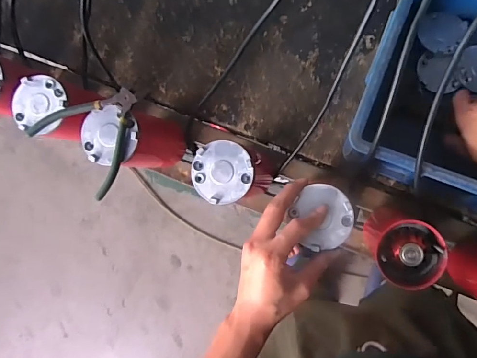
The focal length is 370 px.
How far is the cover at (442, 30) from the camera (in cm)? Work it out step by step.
Edges: (416, 33), (465, 33)
Real span parallel to the image plane ~ 7.6 cm
Span in pixels = 465 - 416 = 49 px
Depth = focal length * real span / span in pixels = 370 * 7.6 / 49 = 57.4 cm
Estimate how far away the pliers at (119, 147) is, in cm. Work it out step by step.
Edges: (32, 124), (107, 194)
Real span parallel to the image plane ~ 12.6 cm
Span in pixels = sqrt((107 - 32)**2 + (194 - 124)**2) = 103 px
Depth = focal length * real span / span in pixels = 370 * 12.6 / 103 = 45.3 cm
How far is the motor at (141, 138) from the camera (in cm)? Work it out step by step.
Edges: (81, 127), (182, 156)
Real span parallel to the image plane ~ 15.4 cm
Span in pixels = sqrt((182 - 81)**2 + (156 - 127)**2) = 105 px
Depth = focal length * real span / span in pixels = 370 * 15.4 / 105 = 54.3 cm
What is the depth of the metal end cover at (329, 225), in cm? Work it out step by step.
Edges: (318, 183), (318, 253)
Real span parallel to the image plane ~ 8.0 cm
Span in pixels = 253 - 183 = 70 px
Depth = focal length * real span / span in pixels = 370 * 8.0 / 70 = 42.3 cm
